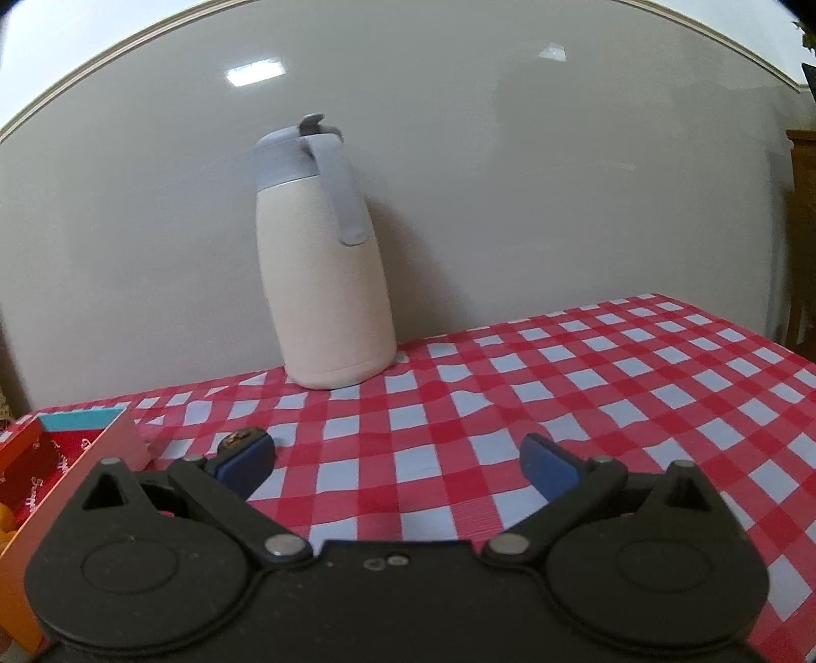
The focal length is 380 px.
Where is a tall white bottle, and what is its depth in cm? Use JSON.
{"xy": [321, 265], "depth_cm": 34.1}
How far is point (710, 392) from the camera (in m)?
0.241
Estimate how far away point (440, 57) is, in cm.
39.7
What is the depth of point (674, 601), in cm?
3.5
